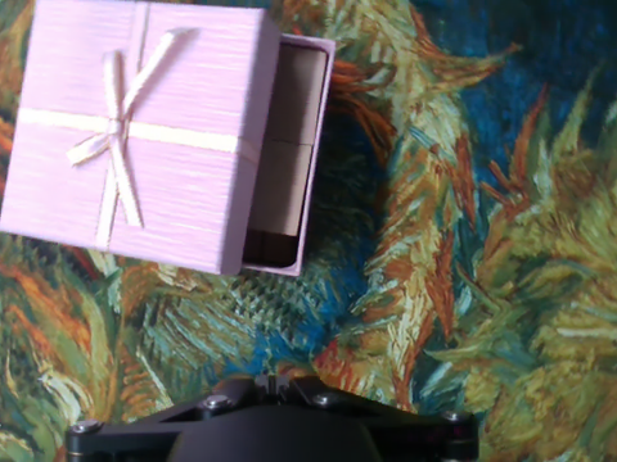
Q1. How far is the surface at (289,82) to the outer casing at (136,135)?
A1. 10.0 cm

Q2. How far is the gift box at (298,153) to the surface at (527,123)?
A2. 18.6 cm

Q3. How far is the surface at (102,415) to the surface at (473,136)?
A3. 34.2 cm

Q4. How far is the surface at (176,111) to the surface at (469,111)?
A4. 22.1 cm

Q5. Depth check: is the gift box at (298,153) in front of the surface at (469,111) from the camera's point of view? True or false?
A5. true

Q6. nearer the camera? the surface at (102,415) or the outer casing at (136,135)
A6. the outer casing at (136,135)

